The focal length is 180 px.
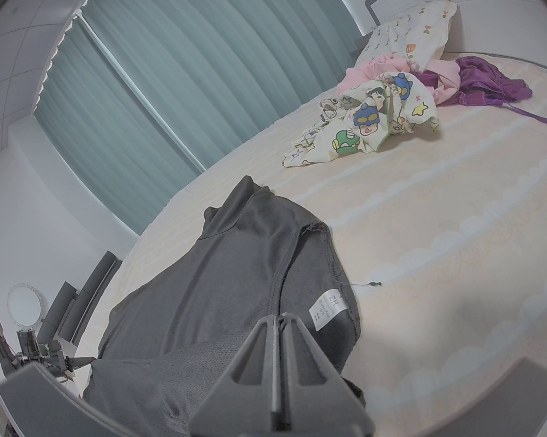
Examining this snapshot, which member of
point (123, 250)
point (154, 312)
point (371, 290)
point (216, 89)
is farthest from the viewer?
point (123, 250)

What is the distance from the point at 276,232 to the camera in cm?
21.0

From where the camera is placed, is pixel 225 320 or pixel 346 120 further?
pixel 346 120

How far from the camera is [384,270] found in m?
0.116

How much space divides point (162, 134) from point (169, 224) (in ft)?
4.056

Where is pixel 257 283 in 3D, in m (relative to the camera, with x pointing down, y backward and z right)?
(0.068, -0.177, -0.016)

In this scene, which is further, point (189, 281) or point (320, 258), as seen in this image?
point (189, 281)

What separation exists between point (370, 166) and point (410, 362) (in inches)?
8.54

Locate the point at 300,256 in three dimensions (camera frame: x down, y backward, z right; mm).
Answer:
(38, -172, 27)

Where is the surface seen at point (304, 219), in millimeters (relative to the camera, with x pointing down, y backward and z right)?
(1, -189, 34)

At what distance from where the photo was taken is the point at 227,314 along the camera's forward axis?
0.553ft

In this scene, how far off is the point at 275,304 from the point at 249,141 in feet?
3.662

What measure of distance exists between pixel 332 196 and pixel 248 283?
0.144 meters

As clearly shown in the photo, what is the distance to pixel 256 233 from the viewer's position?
24.0 cm

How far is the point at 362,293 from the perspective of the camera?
115 millimetres

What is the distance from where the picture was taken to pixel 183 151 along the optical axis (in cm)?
151.1

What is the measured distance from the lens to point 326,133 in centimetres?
27.8

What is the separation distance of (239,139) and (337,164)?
4.657ft

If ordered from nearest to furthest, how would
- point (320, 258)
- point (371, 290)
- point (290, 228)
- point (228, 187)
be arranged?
point (371, 290), point (320, 258), point (290, 228), point (228, 187)

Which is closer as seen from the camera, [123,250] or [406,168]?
[406,168]

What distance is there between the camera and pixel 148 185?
1697 mm

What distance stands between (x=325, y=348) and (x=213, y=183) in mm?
721

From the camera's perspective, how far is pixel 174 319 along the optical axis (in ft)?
0.660
